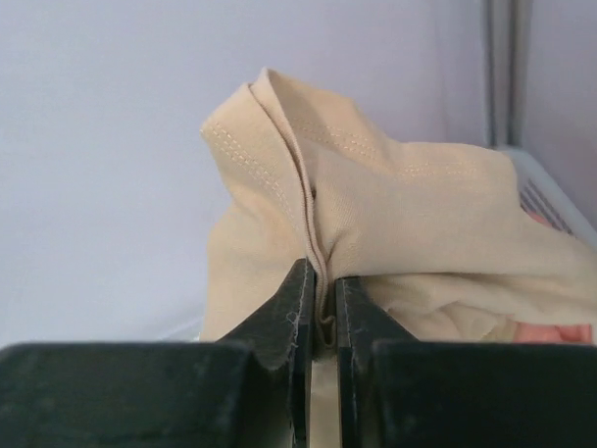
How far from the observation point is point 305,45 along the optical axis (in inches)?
13.78

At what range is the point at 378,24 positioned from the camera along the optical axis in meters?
0.350

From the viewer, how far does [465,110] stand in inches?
17.88

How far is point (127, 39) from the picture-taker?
31.7cm

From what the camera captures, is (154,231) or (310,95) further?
(154,231)

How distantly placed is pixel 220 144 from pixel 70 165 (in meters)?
0.295

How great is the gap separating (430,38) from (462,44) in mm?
37

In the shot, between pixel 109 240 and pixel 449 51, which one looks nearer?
pixel 449 51

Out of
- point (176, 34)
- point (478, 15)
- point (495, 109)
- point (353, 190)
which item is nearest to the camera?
point (353, 190)

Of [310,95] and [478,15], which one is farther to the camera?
[478,15]

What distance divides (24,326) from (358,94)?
50.2 cm

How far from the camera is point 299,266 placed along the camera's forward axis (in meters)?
0.133

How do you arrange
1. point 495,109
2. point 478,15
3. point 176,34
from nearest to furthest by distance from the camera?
point 176,34 → point 478,15 → point 495,109

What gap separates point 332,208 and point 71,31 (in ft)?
0.890

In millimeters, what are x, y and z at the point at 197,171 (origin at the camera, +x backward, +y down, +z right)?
(-429, -52, -99)

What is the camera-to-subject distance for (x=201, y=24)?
0.320 meters

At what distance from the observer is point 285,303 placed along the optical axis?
102 millimetres

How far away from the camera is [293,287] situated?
11.4cm

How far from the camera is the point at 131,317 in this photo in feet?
2.003

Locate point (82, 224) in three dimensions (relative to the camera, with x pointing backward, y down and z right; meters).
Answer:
(-0.448, 0.001, -0.218)

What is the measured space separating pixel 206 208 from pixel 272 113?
34.3cm

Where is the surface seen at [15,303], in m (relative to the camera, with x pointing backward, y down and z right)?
(-0.520, 0.093, -0.329)

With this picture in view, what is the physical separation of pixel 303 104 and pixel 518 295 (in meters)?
0.114
